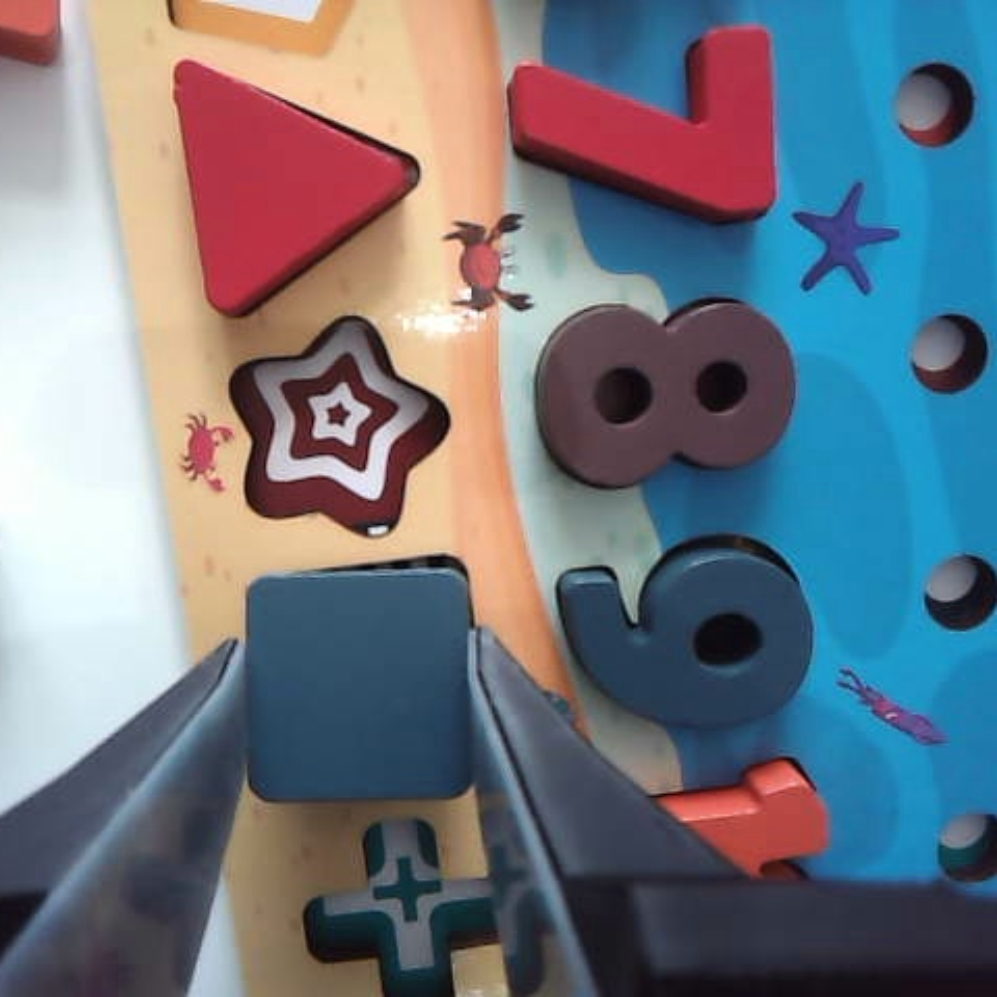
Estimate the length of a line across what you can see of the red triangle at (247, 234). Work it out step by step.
Physical size ≈ 3.1 cm
Edges: (215, 308), (303, 108)
Apparent size = √((303 - 215)² + (308 - 108)²) = 219 px
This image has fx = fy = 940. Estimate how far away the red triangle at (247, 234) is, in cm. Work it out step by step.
Distance = focal length × physical size / apparent size = 940 × 3.1 / 219 = 13.3 cm
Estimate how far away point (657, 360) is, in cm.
14.0
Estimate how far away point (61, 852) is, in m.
0.078
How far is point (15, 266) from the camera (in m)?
0.146
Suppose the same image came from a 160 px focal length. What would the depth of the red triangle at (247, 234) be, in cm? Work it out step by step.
Distance = focal length × physical size / apparent size = 160 × 3.1 / 219 = 2.3 cm
